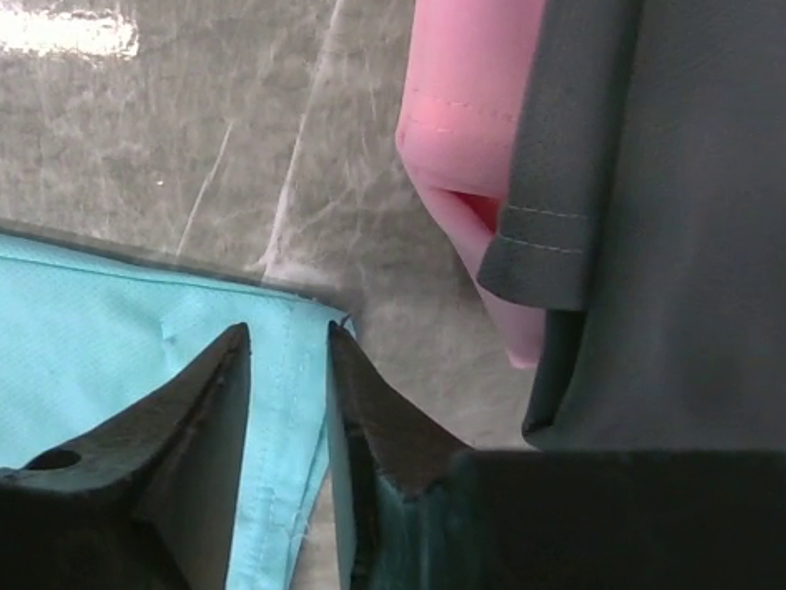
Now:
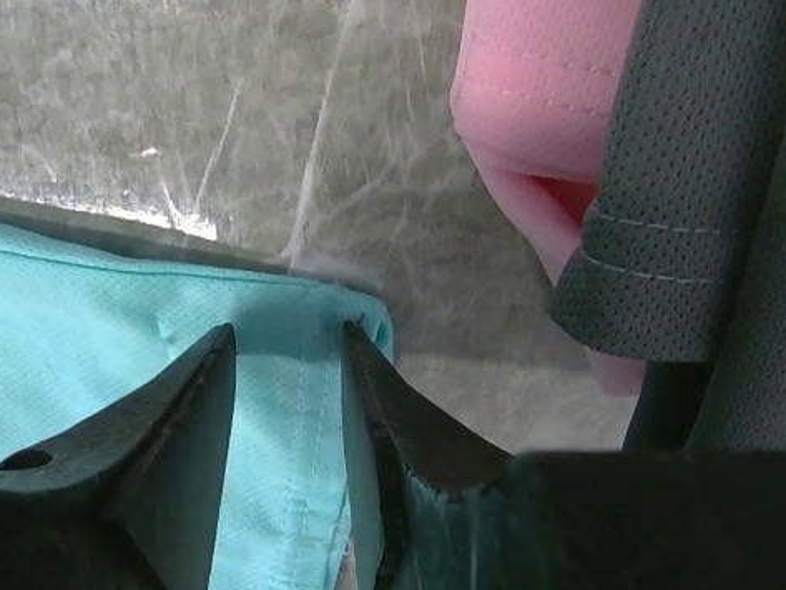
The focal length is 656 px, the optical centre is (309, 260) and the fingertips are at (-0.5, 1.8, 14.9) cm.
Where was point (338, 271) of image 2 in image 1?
[305, 276]
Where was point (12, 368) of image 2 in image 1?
[15, 374]
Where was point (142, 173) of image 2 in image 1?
[145, 194]
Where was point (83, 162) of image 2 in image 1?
[95, 184]
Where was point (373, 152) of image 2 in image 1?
[335, 178]
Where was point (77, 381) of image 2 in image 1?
[76, 384]
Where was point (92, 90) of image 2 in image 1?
[108, 125]
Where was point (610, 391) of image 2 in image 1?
[518, 359]
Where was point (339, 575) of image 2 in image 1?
[298, 558]
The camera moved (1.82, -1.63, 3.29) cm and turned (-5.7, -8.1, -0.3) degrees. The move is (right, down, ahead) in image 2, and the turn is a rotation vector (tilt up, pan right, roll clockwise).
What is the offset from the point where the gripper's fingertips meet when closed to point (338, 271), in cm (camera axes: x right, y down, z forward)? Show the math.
In image 1: (305, 276)
Lens distortion: small
Without the rotation = (305, 276) rotated by (5.7, 8.1, 0.3) degrees = (399, 211)
Disparity in x = 399 - 338 = 61 px
Pixels from centre = 399 - 309 = 90 px
Depth = (focal length * move right - pixels from centre * move ahead) / disparity = (656 * 1.82 - 90 * 3.29) / 61 = (1193.92 - 296.1) / 61 = 897.82 / 61 = 14.7 cm
Right of the camera = (x - centre x) * depth / focal length = (338 - 309) * 14.7 / 656 = 0.6 cm
Down from the camera = (y - centre y) * depth / focal length = (271 - 260) * 14.7 / 656 = 0.2 cm
Offset = (right, down, depth) - fingertips = (0.6, 0.2, 14.7) - (-0.5, 1.8, 14.9) = (1.1, -1.6, -0.2) cm
Between the fingers? maybe
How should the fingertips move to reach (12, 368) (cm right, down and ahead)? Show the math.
In image 1: (15, 374)
Lens distortion: small
Without the rotation = (15, 374) rotated by (5.7, 8.1, 0.3) degrees = (123, 302)
Disparity in x = 123 - 12 = 111 px
Pixels from centre = 123 - 309 = -186 px
Depth = (focal length * move right - pixels from centre * move ahead) / disparity = (656 * 1.82 - (-186) * 3.29) / 111 = (1193.92 - (-611.94)) / 111 = 1805.86 / 111 = 16.3 cm
Right of the camera = (x - centre x) * depth / focal length = (12 - 309) * 16.3 / 656 = -7.4 cm
Down from the camera = (y - centre y) * depth / focal length = (368 - 260) * 16.3 / 656 = 2.7 cm
Offset = (right, down, depth) - fingertips = (-7.4, 2.7, 16.3) - (-0.5, 1.8, 14.9) = (-6.9, 0.9, 1.4) cm
Between the fingers? no
